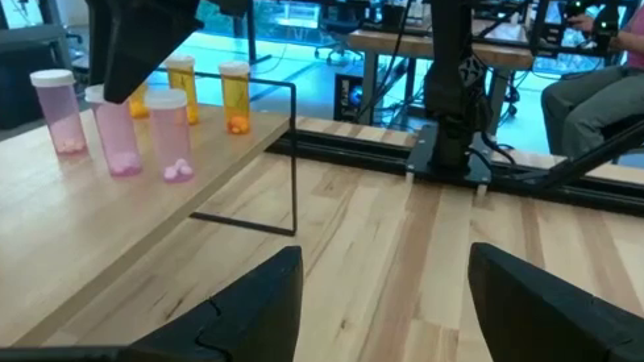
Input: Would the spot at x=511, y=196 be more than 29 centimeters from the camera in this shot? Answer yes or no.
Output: yes
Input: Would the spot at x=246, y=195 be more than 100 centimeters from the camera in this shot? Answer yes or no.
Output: no
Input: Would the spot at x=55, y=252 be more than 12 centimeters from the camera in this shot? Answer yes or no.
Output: yes
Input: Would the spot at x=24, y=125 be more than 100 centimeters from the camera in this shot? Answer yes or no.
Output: yes
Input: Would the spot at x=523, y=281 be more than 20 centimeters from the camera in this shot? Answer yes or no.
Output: no
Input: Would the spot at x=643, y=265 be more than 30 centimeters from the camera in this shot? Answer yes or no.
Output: yes
